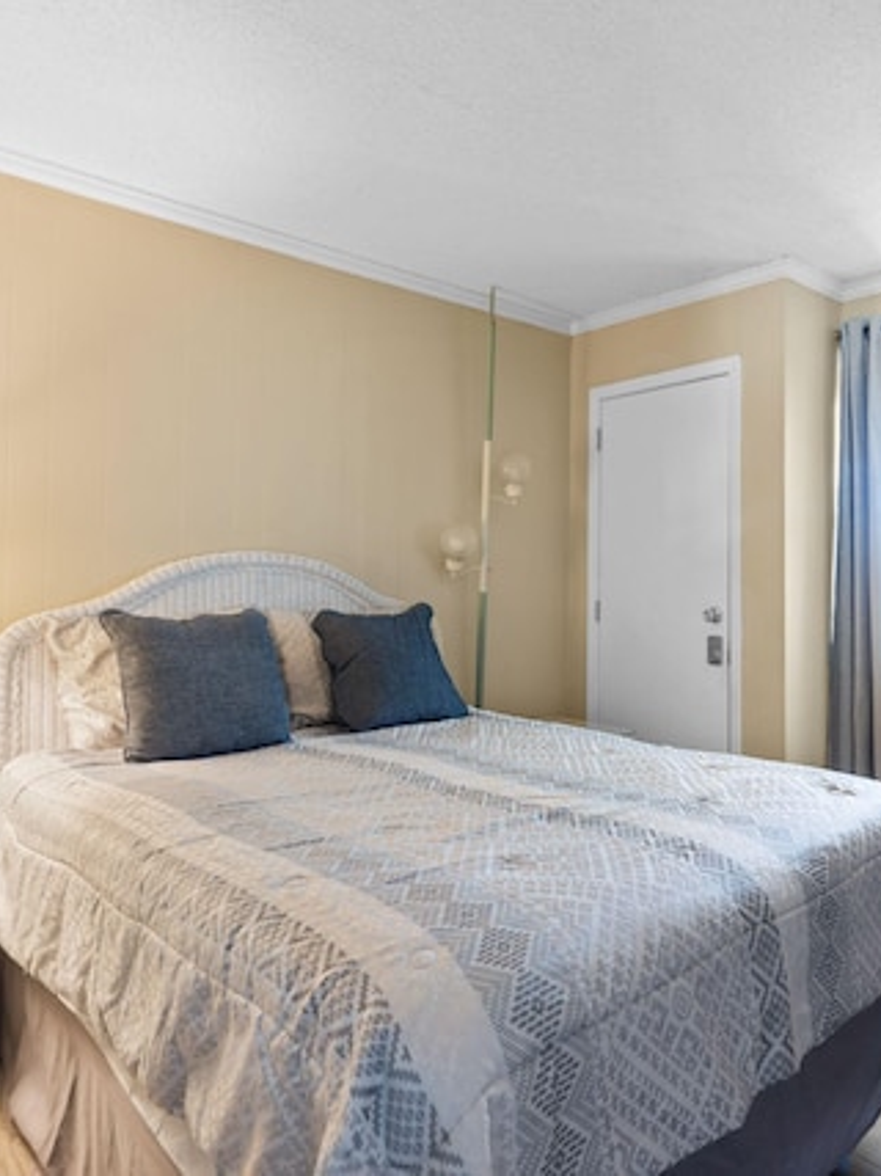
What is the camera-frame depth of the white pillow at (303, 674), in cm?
288.9
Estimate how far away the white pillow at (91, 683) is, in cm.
254.5
